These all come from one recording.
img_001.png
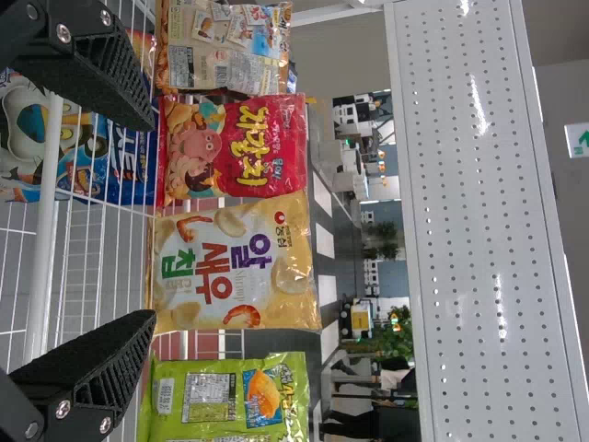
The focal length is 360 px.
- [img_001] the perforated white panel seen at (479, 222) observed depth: 47.9 cm
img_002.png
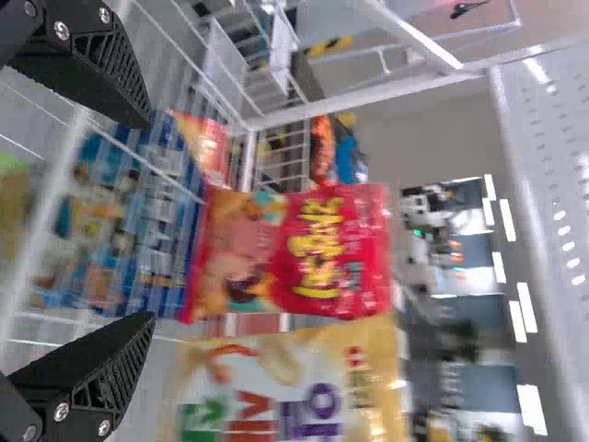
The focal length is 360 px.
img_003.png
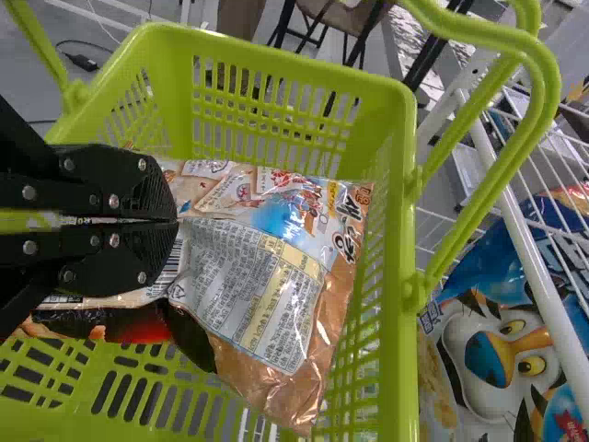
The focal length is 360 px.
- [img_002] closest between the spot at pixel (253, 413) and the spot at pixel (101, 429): The spot at pixel (101, 429)
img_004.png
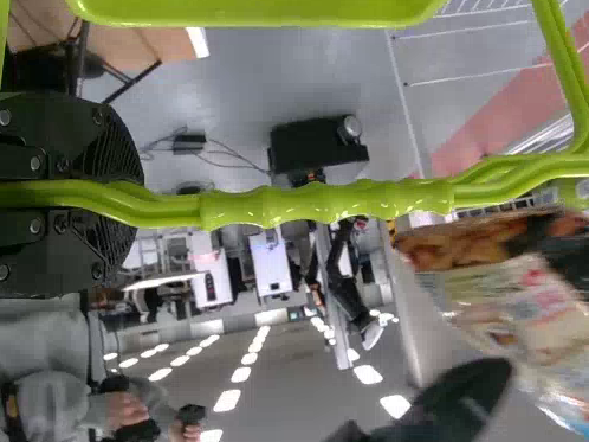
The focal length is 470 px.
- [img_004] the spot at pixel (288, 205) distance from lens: 16.6 cm
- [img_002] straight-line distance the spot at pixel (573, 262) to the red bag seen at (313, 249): 24.1 cm
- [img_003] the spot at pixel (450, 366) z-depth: 38.8 cm
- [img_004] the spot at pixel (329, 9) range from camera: 31.3 cm
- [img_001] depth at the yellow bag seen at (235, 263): 47.0 cm
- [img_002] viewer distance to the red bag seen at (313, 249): 38.0 cm
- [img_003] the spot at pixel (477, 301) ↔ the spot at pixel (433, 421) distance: 13.9 cm
